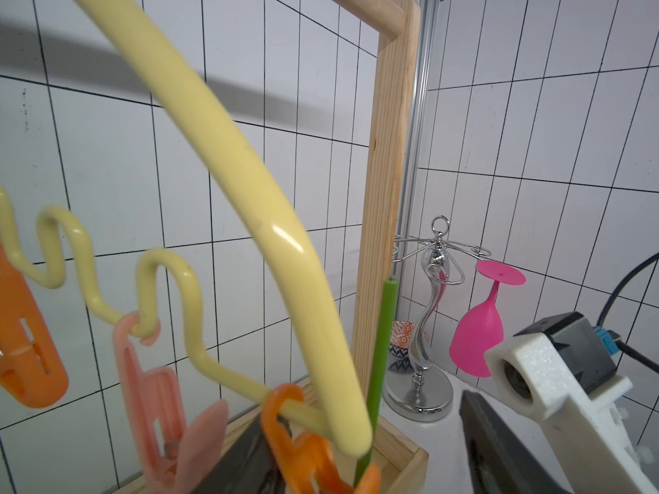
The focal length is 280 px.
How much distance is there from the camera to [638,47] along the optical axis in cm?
35.0

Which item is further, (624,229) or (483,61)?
(483,61)

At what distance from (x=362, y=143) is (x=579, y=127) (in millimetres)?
379

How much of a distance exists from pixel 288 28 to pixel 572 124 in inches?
18.86

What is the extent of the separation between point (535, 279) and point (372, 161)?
0.406 metres

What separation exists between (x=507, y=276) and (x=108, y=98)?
20.80 inches

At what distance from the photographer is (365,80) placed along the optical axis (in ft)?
1.736

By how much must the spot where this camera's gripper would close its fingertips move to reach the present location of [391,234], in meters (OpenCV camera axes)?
(0.066, -0.066, 0.244)

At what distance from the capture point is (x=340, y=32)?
47.2cm

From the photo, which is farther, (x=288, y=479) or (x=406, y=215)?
(x=406, y=215)

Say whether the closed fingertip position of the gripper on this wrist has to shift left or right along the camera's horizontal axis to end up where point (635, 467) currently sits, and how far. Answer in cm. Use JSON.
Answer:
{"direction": "right", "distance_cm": 8.8}

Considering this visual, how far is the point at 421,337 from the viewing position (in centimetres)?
50.3

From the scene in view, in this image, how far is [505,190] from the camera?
0.509m

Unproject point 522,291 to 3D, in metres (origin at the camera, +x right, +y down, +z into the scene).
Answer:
(0.386, 0.084, 0.507)

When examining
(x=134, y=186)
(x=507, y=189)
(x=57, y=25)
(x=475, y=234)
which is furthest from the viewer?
(x=475, y=234)

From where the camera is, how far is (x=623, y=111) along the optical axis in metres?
0.369

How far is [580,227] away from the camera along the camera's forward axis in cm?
42.5

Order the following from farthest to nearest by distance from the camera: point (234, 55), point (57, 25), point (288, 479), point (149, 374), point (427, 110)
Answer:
point (427, 110) > point (234, 55) > point (57, 25) > point (149, 374) > point (288, 479)

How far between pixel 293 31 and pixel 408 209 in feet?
1.377

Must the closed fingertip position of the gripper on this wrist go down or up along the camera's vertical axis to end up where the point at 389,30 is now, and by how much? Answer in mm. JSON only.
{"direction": "up", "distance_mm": 264}

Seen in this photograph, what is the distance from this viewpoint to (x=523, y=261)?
499 mm

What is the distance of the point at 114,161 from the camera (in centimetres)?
33.6

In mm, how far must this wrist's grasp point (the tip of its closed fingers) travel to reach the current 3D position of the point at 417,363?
476

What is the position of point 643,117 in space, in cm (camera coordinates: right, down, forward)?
(47.0, -18.2, 35.3)

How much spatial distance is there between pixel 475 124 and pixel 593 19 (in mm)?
215

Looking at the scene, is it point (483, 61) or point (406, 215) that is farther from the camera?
point (406, 215)

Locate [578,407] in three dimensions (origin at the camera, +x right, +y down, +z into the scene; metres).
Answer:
(0.093, 0.057, 0.092)
